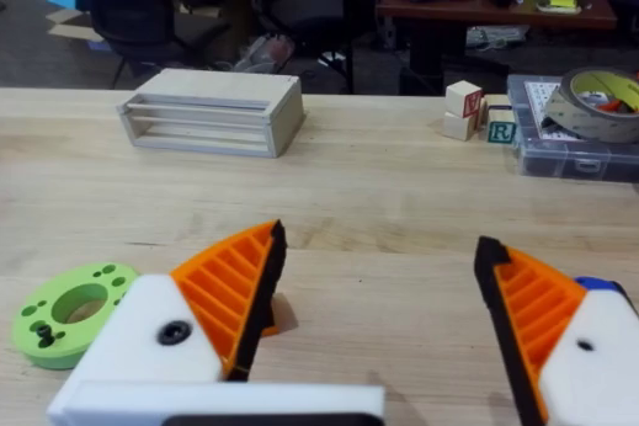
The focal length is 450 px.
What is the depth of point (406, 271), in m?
0.382
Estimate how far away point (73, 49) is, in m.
3.277
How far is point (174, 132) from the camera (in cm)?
53.9
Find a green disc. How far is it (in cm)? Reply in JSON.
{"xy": [70, 305], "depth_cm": 34.7}
